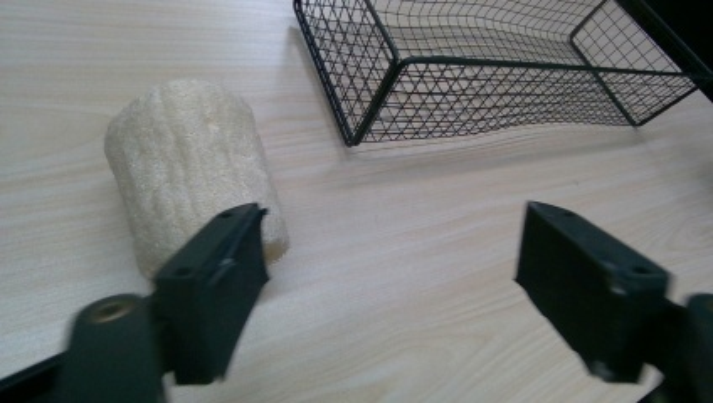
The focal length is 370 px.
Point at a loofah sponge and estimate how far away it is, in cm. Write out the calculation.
Position in the image: (184, 153)
Endpoints: (123, 200), (264, 159)
Span in the image = √((264 - 123)² + (200 - 159)²) = 147 px
True span ≈ 5.8 cm
Distance from the camera = focal length · true span / span in the image = 370 · 5.8 / 147 = 14.6 cm
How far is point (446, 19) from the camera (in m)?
0.379
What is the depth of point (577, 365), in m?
0.230
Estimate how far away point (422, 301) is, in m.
0.215
